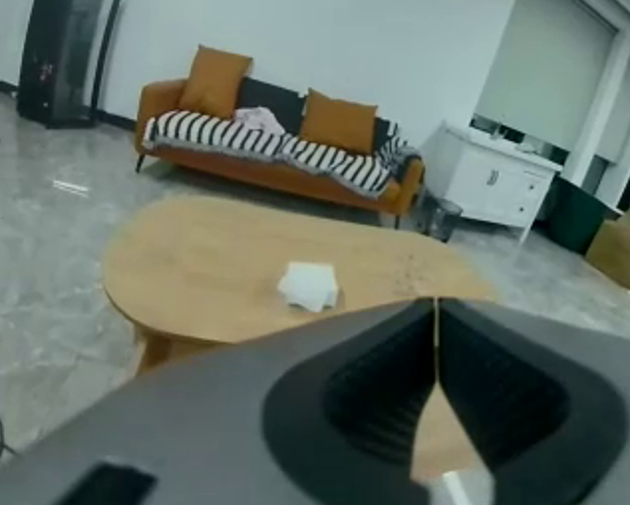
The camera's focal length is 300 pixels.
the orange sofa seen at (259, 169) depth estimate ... 1.7 meters
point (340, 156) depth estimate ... 1.9 meters
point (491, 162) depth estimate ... 1.8 meters
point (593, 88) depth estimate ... 1.9 meters
